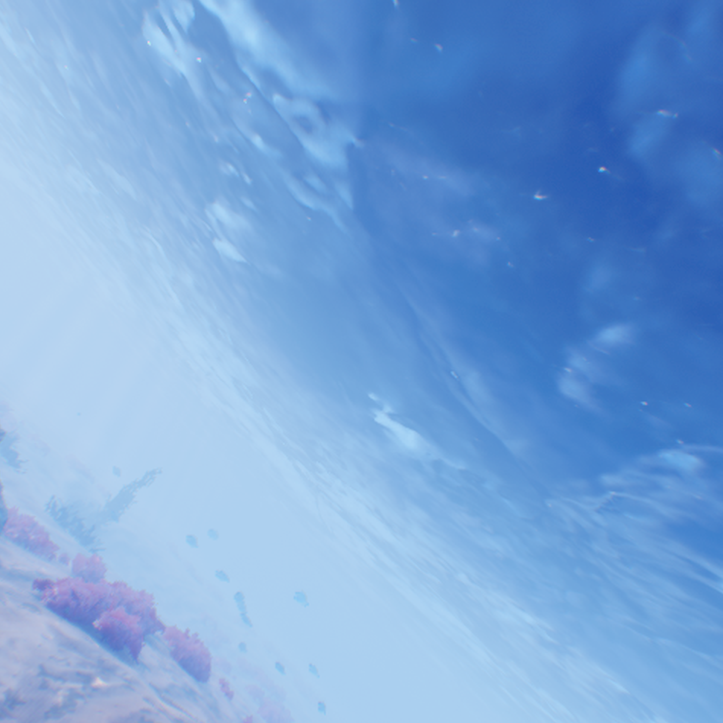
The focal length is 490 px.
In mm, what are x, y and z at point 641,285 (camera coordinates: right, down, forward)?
(5034, -1335, 9330)

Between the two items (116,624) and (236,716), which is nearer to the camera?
(116,624)

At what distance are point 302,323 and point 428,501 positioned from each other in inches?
439

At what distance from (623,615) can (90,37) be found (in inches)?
1126

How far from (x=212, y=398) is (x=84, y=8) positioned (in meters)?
38.0

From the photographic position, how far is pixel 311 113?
40.7 feet

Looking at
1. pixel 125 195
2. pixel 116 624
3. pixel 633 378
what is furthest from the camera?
pixel 125 195

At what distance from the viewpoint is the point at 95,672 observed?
22.8 ft

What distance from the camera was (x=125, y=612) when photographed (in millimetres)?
9692

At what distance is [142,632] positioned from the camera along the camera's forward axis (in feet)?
31.3

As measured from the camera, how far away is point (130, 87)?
18.2 metres

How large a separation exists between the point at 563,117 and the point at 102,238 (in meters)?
38.0

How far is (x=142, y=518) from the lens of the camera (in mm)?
42938

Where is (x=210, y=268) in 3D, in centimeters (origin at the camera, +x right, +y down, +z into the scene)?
(-779, -467, 2481)

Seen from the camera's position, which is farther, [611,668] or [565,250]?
[611,668]

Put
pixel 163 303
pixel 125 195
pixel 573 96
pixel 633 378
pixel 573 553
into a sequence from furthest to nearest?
pixel 163 303
pixel 125 195
pixel 573 553
pixel 633 378
pixel 573 96

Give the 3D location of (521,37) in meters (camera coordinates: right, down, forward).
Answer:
(2.43, -4.98, 8.11)

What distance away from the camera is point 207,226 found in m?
21.5

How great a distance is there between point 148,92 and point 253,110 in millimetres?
6256

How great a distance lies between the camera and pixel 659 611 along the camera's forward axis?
52.6 feet

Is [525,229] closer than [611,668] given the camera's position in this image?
Yes

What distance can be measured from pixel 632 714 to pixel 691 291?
25.3 m

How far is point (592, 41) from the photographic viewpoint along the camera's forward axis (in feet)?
24.6
